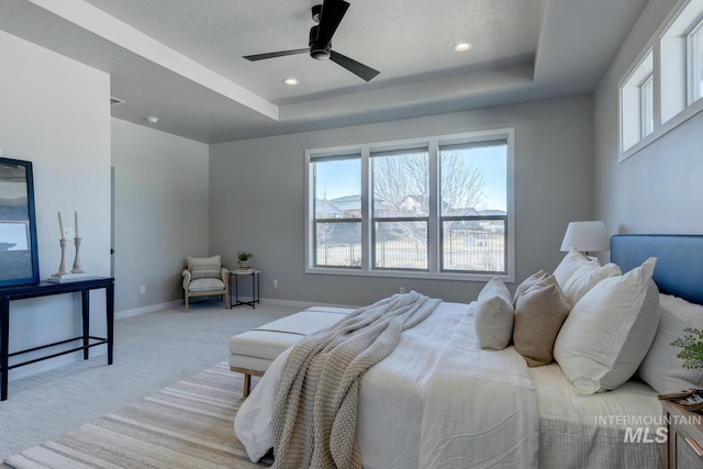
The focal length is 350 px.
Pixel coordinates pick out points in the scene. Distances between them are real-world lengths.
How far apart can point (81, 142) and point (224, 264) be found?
3.19 meters

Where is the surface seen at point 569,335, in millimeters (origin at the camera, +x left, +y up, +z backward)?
(-969, -449, -1575)

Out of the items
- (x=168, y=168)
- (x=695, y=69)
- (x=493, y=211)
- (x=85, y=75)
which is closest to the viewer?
(x=695, y=69)

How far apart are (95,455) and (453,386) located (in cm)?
190

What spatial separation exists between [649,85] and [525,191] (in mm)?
1756

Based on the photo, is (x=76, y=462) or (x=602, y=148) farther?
(x=602, y=148)

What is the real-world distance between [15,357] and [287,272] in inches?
130

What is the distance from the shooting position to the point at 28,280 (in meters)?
2.89

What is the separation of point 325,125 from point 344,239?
68.4 inches

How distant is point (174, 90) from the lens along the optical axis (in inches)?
155

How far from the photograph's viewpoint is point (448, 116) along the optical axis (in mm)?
4727

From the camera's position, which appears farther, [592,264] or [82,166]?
[82,166]

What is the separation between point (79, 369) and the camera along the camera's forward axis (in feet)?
10.3

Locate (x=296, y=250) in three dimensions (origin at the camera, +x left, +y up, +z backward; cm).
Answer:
(89, -26, -568)

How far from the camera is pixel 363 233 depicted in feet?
17.4

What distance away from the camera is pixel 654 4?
2303 millimetres

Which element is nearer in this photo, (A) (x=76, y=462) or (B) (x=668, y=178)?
(A) (x=76, y=462)

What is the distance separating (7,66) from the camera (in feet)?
9.44

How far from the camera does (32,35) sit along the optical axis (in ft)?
9.42

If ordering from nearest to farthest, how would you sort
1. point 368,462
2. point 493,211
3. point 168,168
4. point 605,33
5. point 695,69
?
point 368,462
point 695,69
point 605,33
point 493,211
point 168,168

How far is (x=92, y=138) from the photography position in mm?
3482

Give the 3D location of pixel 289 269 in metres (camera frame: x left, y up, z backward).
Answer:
(1.00, -0.57, -5.71)

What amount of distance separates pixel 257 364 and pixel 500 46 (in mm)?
3571
